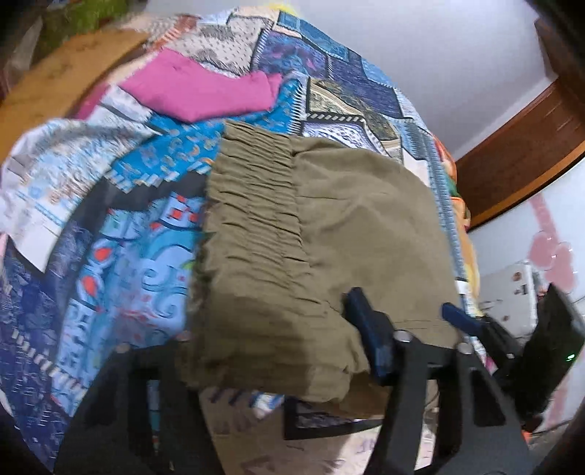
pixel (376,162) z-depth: 21.2 centimetres.
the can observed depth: No can in view.
